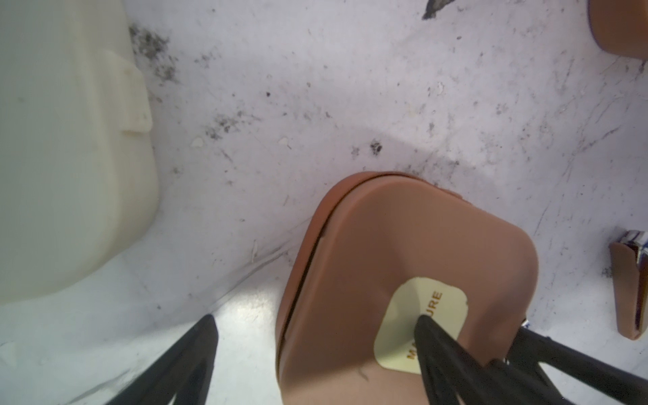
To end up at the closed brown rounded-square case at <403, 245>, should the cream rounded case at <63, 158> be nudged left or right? right
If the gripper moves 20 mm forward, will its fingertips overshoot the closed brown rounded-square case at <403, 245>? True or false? True.
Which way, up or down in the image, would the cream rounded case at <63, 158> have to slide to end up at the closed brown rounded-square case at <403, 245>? down
